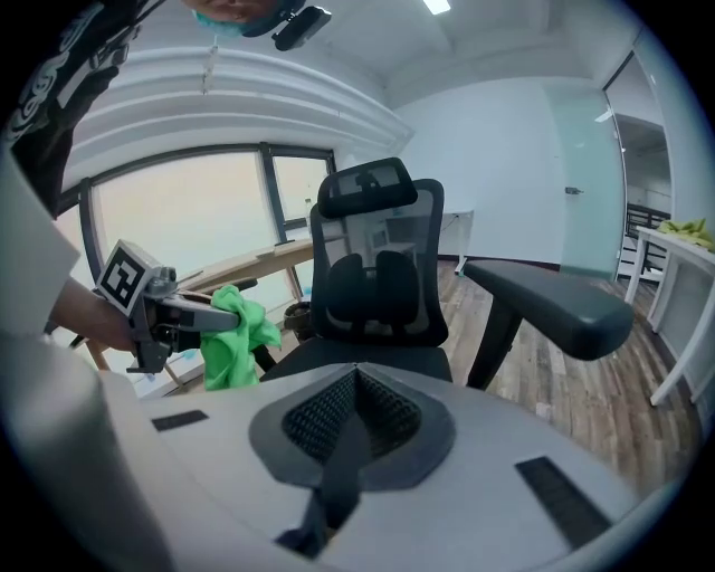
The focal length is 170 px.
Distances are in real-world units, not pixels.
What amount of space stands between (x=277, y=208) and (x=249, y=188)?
358mm

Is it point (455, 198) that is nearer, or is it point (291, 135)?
point (291, 135)

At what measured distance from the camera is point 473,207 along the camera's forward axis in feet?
6.157

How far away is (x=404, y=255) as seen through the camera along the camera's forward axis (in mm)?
499

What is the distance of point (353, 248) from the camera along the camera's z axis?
0.564 metres

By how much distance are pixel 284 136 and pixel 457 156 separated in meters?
2.137

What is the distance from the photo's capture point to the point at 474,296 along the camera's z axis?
1364mm

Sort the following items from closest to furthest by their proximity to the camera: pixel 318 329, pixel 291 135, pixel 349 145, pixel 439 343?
pixel 439 343 → pixel 318 329 → pixel 291 135 → pixel 349 145

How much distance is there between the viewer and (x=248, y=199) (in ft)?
4.633

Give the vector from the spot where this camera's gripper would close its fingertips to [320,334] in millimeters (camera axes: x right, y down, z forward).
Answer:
(-135, 137, 510)

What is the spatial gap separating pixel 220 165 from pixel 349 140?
155.4cm

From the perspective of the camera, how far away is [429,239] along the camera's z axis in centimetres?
47.3

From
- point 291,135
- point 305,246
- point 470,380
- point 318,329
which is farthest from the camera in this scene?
point 291,135

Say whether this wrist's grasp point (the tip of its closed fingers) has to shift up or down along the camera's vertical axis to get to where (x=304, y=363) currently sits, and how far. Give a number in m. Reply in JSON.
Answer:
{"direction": "down", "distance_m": 0.174}

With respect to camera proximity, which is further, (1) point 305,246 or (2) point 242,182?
(2) point 242,182

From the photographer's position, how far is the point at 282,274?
169.6 centimetres

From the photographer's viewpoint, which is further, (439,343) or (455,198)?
(455,198)

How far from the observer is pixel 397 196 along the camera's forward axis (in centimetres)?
49.8

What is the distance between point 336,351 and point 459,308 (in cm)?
117.1

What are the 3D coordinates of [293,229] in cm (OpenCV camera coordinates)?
(-71.7, -61.3, 176.2)

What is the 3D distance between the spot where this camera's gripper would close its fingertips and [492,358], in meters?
0.207

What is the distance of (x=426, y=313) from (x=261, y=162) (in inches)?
79.02

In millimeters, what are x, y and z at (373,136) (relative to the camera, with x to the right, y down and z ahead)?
(232, -2148, 1983)

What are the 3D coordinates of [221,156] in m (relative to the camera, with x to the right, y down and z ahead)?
(-1.304, -1.226, 1.117)

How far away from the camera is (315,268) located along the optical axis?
1.984 feet

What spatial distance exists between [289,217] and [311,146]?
0.980 meters

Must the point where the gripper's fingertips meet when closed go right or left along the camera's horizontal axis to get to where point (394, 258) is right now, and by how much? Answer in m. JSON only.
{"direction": "right", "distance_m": 0.122}
